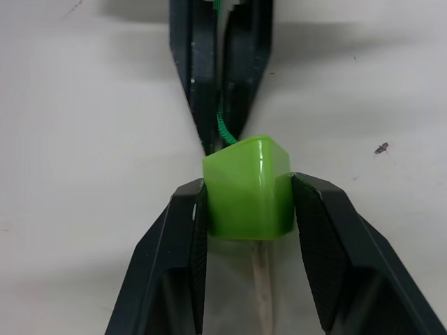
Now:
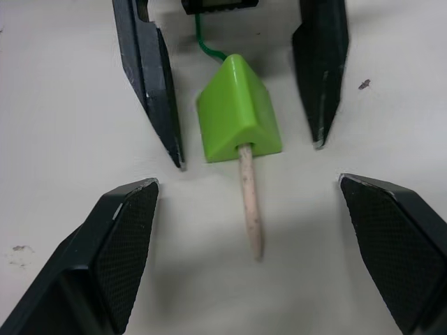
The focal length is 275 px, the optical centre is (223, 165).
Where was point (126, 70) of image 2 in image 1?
moved
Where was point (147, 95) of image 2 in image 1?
moved
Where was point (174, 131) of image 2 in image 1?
moved
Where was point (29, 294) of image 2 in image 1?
on the gripper
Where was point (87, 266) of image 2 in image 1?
on the gripper
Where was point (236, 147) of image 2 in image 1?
moved
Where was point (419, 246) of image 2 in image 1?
on the gripper
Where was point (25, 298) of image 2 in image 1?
on the gripper
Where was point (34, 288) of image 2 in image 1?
on the gripper
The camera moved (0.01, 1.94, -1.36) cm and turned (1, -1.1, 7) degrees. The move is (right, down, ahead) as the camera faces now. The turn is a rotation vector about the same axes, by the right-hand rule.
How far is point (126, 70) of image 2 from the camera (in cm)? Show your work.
In image 1: it moved, so can't triangulate
Depth: about 9.7 cm
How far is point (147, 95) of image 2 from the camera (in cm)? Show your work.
In image 1: it moved, so can't triangulate
Depth: about 9.8 cm
